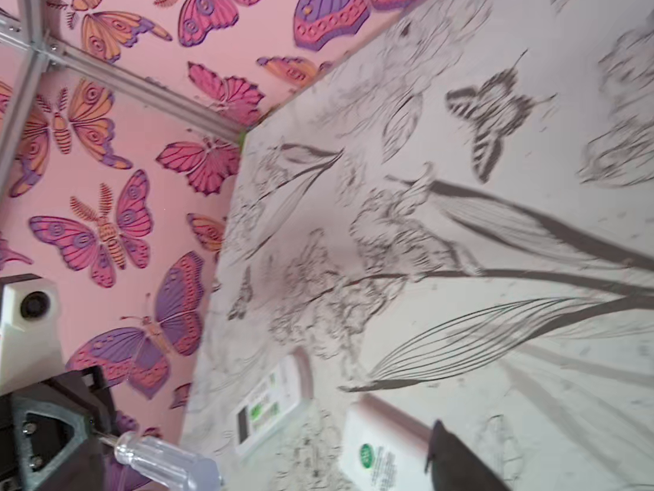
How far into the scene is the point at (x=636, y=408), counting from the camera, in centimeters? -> Approx. 21.9 cm
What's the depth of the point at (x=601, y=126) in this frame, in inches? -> Approx. 10.4 in
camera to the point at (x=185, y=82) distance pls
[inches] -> Approx. 27.6 in
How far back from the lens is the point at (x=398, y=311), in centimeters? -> Approx. 35.2 cm
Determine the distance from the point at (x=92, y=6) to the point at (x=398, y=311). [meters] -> Approx. 0.595 m
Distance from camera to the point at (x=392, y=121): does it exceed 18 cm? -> Yes
